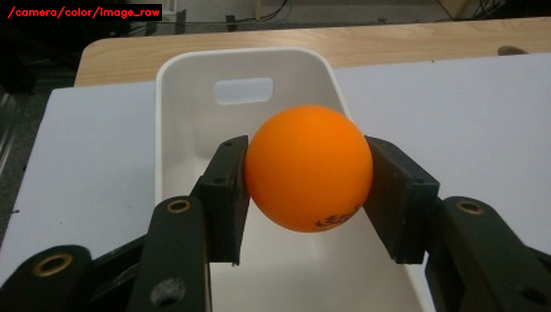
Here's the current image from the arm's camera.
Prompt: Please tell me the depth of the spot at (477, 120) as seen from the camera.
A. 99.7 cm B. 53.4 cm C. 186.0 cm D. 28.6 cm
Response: D. 28.6 cm

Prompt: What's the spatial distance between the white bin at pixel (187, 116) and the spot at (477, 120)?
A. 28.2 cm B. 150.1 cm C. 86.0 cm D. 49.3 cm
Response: A. 28.2 cm

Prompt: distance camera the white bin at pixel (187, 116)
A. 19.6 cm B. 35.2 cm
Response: A. 19.6 cm

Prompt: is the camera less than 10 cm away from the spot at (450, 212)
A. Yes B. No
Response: A. Yes

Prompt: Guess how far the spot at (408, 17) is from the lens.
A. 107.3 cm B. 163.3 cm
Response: B. 163.3 cm

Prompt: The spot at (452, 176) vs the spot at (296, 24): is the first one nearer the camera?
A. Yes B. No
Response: A. Yes

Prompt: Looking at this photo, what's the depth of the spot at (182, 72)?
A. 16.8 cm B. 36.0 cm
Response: A. 16.8 cm

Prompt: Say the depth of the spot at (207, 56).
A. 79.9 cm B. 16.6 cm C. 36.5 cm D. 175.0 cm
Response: B. 16.6 cm

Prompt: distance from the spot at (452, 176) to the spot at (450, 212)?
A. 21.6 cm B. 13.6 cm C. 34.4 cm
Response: A. 21.6 cm

